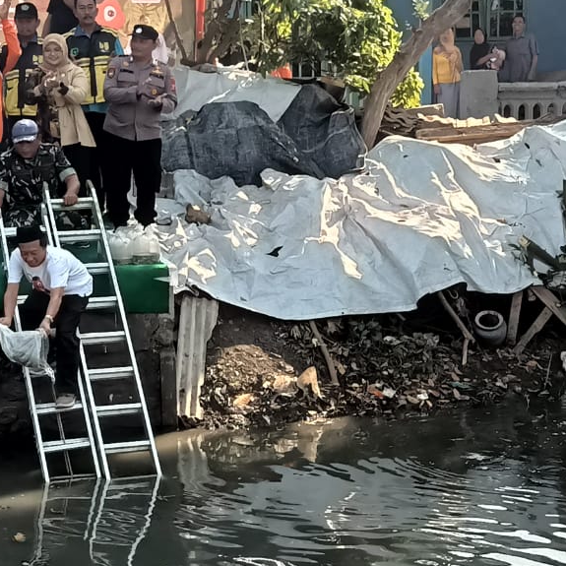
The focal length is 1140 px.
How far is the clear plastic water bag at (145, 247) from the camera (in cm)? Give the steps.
Opposite edges: (140, 225), (140, 264)
Actual size ≈ 30.6 cm
Size in the image = 264 − 225 = 39 px
Distance = focal length × actual size / size in the image = 1140 × 30.6 / 39 = 894.5 cm
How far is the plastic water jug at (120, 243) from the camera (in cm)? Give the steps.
Opposite edges: (119, 228), (122, 264)
Actual size ≈ 28.3 cm
Size in the image = √((122 − 119)² + (264 − 228)²) = 36 px
Distance = focal length × actual size / size in the image = 1140 × 28.3 / 36 = 896.2 cm
